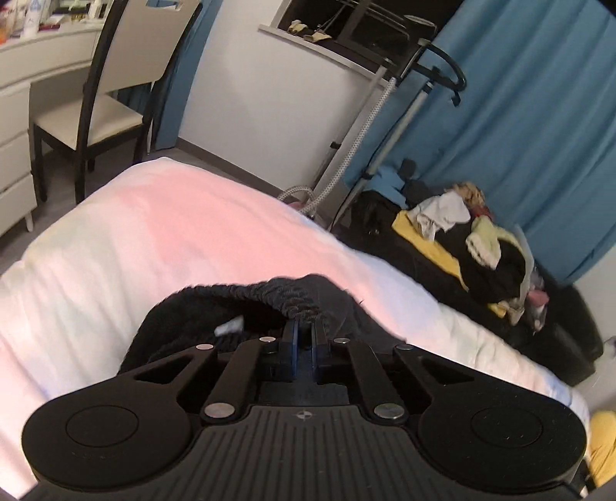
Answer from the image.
Need depth of the surface at x=422, y=112 from the camera. Roughly is fine.
Answer: roughly 1.1 m
Point to a pale chair, then give the depth in m.
Answer: x=116, y=77, 0.6 m
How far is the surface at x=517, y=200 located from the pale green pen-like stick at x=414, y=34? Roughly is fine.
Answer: pale green pen-like stick not visible
